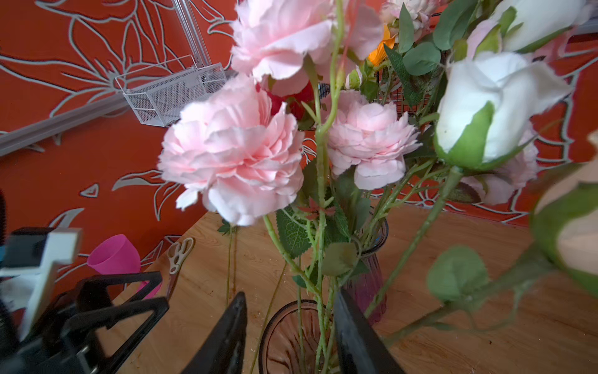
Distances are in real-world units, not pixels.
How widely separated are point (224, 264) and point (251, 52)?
60.6cm

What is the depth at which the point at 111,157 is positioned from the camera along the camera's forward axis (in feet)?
1.918

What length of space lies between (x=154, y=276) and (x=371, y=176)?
0.279 metres

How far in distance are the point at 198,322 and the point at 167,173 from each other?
1.712 feet

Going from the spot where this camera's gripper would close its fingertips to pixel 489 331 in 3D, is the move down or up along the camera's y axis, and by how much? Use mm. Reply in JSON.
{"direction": "down", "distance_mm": 193}

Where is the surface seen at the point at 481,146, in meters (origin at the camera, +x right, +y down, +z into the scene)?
(0.100, -0.017, 0.110)

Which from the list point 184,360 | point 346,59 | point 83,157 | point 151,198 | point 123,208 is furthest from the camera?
point 151,198

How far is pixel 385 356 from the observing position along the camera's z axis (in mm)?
61

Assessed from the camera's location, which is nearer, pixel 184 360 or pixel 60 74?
pixel 184 360

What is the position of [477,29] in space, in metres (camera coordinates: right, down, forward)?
(0.128, -0.099, 0.144)

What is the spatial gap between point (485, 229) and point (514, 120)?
562mm

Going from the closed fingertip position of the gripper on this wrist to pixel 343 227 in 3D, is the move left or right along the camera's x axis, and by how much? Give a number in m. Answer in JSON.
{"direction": "right", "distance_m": 0.042}

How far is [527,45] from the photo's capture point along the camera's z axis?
0.149 m

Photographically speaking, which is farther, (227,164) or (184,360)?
(184,360)

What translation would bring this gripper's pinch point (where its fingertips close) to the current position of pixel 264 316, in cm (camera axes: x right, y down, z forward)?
(-6.3, 22.9, 37.4)

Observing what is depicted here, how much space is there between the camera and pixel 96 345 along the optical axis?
0.691 ft

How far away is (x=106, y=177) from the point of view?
58.3 cm

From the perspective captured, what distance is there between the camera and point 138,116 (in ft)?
1.916

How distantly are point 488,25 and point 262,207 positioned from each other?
19.0 centimetres

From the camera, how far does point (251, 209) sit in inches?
3.81

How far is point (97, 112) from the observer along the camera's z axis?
53.3 cm

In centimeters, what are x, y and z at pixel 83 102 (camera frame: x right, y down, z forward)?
(-52.2, -18.5, 52.1)

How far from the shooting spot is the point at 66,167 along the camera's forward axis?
1.686ft

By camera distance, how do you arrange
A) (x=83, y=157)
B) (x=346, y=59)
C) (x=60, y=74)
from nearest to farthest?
(x=346, y=59), (x=60, y=74), (x=83, y=157)

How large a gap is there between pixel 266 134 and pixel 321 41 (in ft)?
0.151

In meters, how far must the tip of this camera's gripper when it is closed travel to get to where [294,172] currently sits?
0.056

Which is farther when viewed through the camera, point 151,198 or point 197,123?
point 151,198
